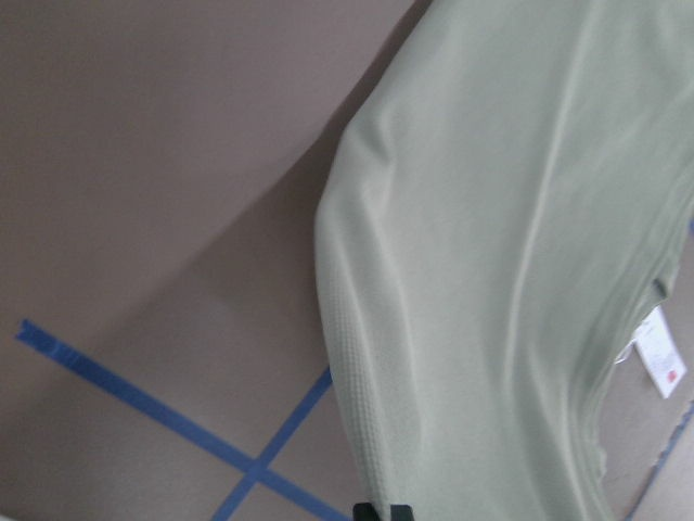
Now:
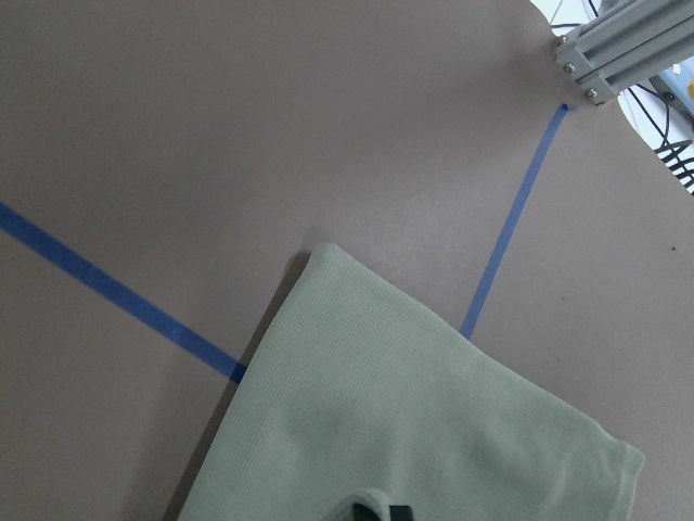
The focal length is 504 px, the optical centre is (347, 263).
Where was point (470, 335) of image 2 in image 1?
out of view
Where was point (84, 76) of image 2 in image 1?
out of view
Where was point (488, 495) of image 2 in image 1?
[637, 77]
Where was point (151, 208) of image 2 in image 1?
out of view
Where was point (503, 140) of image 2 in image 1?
out of view
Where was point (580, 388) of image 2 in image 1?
out of view
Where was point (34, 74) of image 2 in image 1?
out of view
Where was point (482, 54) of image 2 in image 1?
out of view
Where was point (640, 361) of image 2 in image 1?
out of view
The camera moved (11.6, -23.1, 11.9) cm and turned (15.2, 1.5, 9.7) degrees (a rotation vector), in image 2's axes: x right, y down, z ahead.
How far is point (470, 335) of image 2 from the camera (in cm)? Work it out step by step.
Same point in image 1: out of view, so can't triangulate
Estimated depth: about 35.6 cm
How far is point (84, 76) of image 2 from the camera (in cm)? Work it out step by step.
Same point in image 1: out of view, so can't triangulate
Estimated depth: about 26.4 cm
